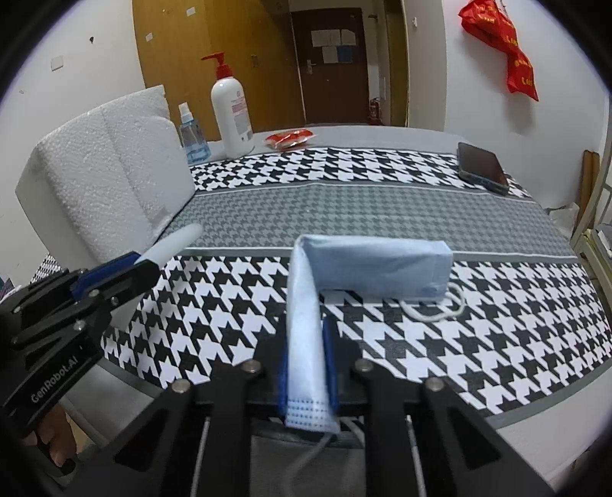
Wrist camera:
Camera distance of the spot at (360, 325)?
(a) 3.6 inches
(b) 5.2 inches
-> (b) 5.2 inches
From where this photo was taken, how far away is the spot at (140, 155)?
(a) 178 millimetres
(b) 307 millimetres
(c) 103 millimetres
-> (a) 178 millimetres
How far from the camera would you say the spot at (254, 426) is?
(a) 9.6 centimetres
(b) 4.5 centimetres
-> (a) 9.6 centimetres
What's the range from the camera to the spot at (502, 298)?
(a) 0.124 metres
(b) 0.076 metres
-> (a) 0.124 metres
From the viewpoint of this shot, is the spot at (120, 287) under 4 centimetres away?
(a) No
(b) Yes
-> (a) No
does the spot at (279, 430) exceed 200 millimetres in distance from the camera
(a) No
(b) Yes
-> (a) No
